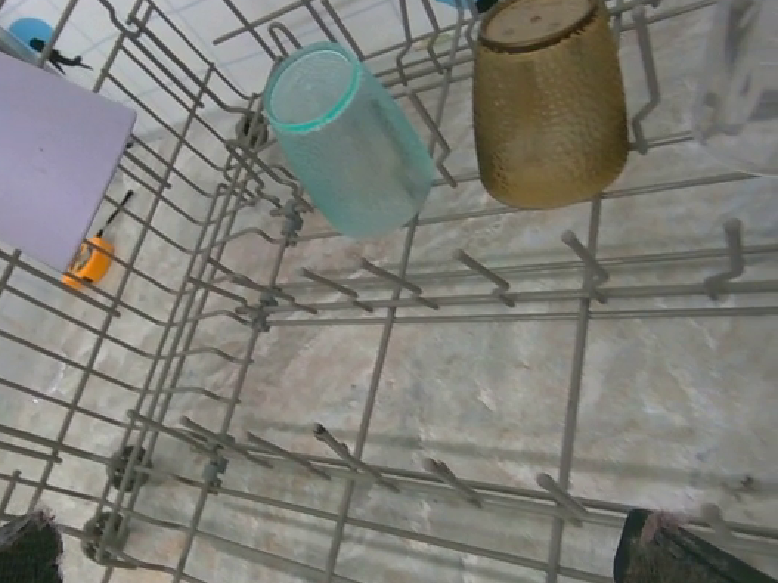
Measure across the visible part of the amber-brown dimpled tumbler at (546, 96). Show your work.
True size: about 6.5 cm
Opposite edges: (473, 107), (623, 85)
Size in the image = sqrt((623 - 473)^2 + (107 - 85)^2) = 152 px
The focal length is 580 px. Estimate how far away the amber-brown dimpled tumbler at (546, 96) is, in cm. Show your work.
Depth = focal length * true size / size in the image = 580 * 6.5 / 152 = 24.8 cm
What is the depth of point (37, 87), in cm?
24.6
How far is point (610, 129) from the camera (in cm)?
25.7
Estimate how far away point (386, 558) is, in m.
0.32
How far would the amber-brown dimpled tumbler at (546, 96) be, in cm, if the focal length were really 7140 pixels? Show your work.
Depth = focal length * true size / size in the image = 7140 * 6.5 / 152 = 305.3 cm
